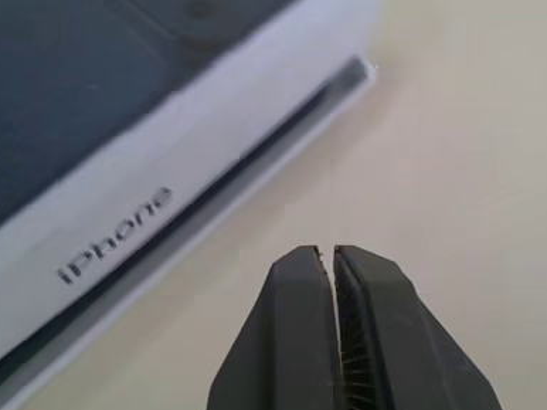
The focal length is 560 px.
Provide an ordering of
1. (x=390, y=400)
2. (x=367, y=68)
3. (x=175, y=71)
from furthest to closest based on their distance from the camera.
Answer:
(x=367, y=68) > (x=175, y=71) > (x=390, y=400)

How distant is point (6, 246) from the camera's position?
0.109m

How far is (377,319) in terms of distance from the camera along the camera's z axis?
7.0 cm

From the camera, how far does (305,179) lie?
0.545 feet

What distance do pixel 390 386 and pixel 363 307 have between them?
0.55 inches

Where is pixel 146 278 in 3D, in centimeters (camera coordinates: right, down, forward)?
(-3.3, 1.9, 14.3)

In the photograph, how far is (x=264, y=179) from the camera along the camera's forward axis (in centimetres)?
16.2

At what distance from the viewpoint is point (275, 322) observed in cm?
7.0

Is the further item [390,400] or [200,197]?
[200,197]

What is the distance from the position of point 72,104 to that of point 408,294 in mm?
82

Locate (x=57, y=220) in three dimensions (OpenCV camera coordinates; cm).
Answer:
(-4.4, 0.3, 11.4)

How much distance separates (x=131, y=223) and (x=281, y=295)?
67 millimetres

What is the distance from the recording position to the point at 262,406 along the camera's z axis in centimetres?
6.1

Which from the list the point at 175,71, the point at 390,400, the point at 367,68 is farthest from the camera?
the point at 367,68

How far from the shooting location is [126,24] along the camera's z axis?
0.128 meters

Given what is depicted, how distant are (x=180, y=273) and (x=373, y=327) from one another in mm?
86

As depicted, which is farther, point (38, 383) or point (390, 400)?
point (38, 383)

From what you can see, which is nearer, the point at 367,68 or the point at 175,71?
the point at 175,71

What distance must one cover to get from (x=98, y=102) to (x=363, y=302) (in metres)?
0.076

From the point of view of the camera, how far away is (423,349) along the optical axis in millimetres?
67

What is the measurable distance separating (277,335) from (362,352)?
11mm

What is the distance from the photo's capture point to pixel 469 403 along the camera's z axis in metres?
0.063

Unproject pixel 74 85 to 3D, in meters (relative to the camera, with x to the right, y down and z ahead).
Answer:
(-0.043, -0.025, 0.121)
